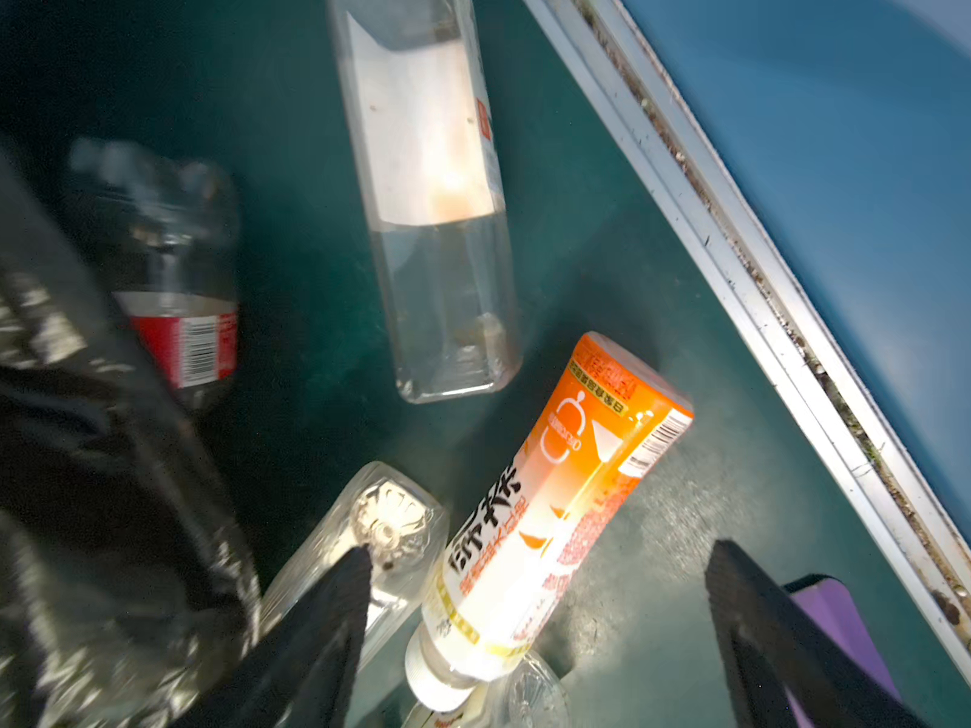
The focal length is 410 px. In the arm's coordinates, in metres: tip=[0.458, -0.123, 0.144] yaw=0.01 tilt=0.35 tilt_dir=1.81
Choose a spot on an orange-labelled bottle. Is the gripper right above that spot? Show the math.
Orange-labelled bottle: at (571, 504)
Going straight down, the gripper lands at: (536, 436)
Error right in the image ≈ 0.015 m
Error up in the image ≈ -0.023 m
Image right, in the arm's axes = (cos(yaw), sin(yaw)) = (cos(0.01), sin(0.01)) = (1.000, 0.010)
Image up, in the arm's axes = (-sin(yaw), cos(yaw)) = (-0.010, 1.000)
Move = error right · image right + error up · image up = 0.015 · (1.000, 0.010) + (-0.023) · (-0.010, 1.000) = (0.015, -0.023) m
Goal = tip + move = (0.458, -0.123) + (0.015, -0.023) = (0.473, -0.146) m
Distance to move = √(0.015² + (-0.023)²) = 0.027 m
Lined up (within 0.02 m)? 0.027 ≥ 0.02, so no
